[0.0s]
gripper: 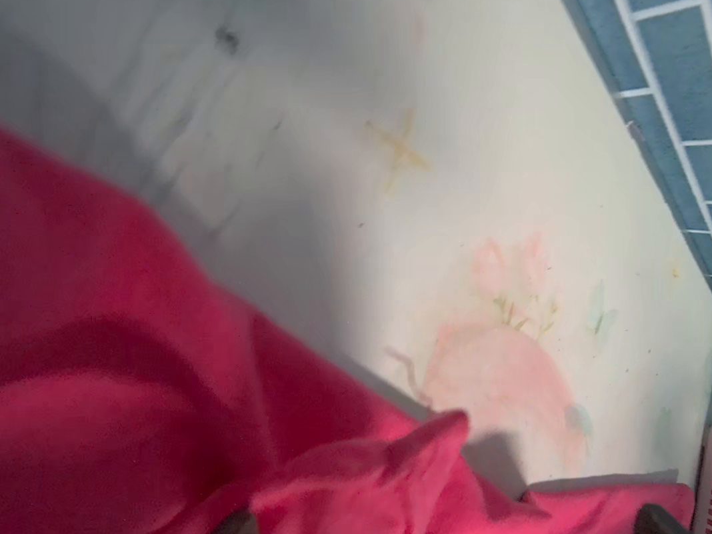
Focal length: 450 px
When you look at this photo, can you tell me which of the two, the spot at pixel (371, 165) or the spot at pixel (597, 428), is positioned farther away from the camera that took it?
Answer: spot at pixel (597, 428)
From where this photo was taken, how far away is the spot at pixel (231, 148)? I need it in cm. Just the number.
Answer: 12.7
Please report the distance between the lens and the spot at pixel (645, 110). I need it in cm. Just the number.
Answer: 28.6
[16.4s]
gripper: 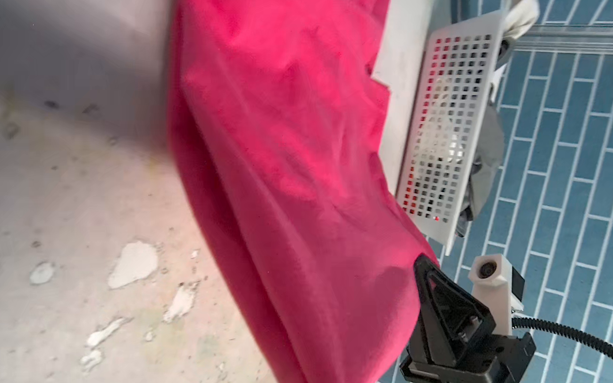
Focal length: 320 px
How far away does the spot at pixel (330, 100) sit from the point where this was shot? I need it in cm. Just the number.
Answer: 21.0
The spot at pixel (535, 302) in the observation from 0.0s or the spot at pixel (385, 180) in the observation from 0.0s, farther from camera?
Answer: spot at pixel (535, 302) in the observation from 0.0s
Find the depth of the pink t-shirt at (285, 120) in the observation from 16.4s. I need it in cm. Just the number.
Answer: 17.6
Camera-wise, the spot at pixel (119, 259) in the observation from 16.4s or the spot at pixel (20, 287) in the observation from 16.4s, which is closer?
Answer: spot at pixel (20, 287) in the observation from 16.4s
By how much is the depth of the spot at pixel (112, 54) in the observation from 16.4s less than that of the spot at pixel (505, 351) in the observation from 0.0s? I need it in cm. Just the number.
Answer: 9.3
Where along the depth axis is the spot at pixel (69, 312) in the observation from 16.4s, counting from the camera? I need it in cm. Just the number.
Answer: 12.1
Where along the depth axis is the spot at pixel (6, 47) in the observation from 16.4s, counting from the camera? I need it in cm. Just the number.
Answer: 9.8
